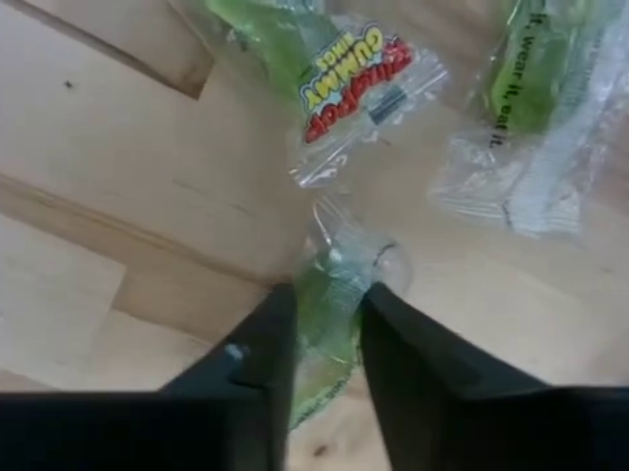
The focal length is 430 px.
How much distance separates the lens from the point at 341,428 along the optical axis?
128mm

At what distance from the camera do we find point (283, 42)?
0.086 metres

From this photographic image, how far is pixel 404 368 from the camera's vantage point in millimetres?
76

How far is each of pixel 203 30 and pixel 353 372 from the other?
0.304ft

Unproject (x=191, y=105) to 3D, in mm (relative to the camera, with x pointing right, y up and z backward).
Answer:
(-27, 28, -91)

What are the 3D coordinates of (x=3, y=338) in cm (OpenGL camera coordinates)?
(-8.1, -2.7, -10.7)

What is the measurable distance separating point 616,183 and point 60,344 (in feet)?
0.484

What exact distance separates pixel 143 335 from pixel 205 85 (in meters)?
0.066

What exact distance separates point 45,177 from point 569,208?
12.6cm

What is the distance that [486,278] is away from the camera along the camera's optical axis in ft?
0.374

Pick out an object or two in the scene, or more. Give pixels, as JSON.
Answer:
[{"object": "clear packet", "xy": [362, 80]}, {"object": "green clear-wrapped sweet", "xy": [329, 295]}]

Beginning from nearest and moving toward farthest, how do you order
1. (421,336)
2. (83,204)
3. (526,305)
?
(421,336)
(83,204)
(526,305)

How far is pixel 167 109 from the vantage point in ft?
0.299

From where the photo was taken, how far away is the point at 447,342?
0.075 meters

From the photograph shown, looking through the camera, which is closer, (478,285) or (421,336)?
(421,336)

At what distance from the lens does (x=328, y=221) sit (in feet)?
0.341

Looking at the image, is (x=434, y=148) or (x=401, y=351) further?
(x=434, y=148)

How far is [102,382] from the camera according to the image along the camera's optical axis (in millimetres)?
115
